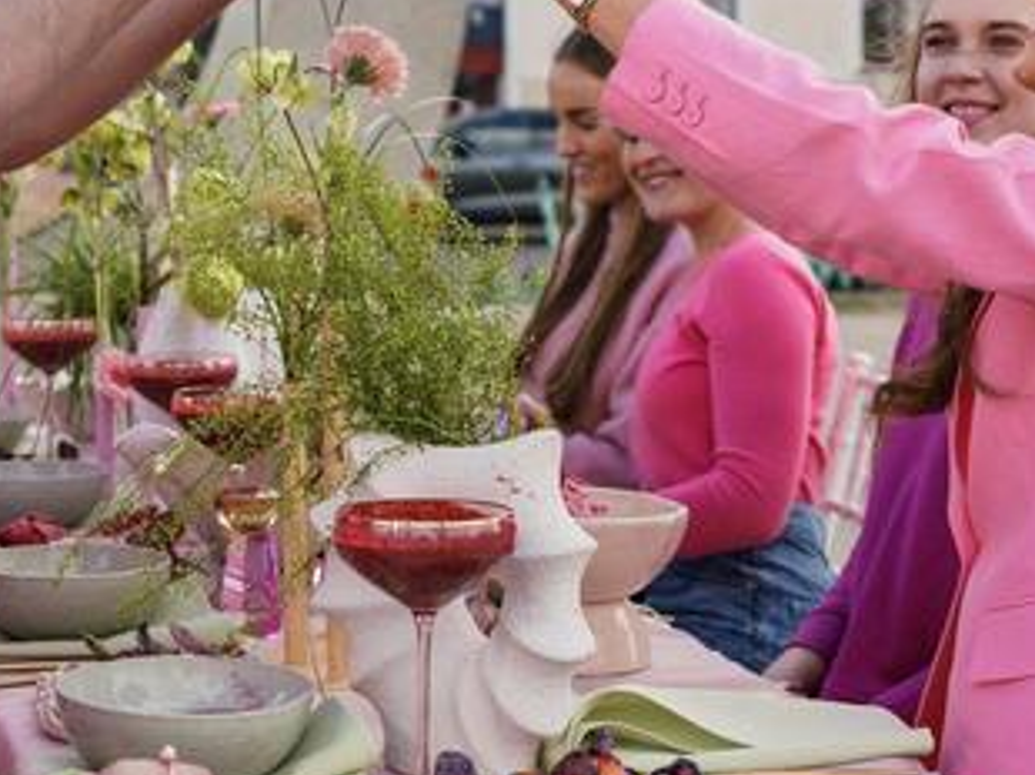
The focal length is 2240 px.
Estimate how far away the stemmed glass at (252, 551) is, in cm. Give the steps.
Endpoints: (247, 469), (250, 633)
Physical size ≈ 17.2 cm
Apparent size = √((250 - 247)² + (633 - 469)²) = 164 px
Depth = focal length × physical size / apparent size = 2240 × 17.2 / 164 = 234.9 cm
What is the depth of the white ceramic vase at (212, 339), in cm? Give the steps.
Endpoints: (137, 316), (281, 360)
Physical size ≈ 21.2 cm
Apparent size = √((281 - 137)² + (360 - 316)²) = 151 px
Depth = focal length × physical size / apparent size = 2240 × 21.2 / 151 = 314.5 cm
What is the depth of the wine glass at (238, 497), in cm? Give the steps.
Endpoints: (257, 390), (257, 631)
Physical size ≈ 24.0 cm
Apparent size = 631 - 390 = 241 px
Depth = focal length × physical size / apparent size = 2240 × 24.0 / 241 = 223.1 cm
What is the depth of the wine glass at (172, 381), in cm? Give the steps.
Endpoints: (110, 373), (238, 373)
Physical size ≈ 15.3 cm
Apparent size = 238 - 110 = 128 px
Depth = focal length × physical size / apparent size = 2240 × 15.3 / 128 = 267.8 cm
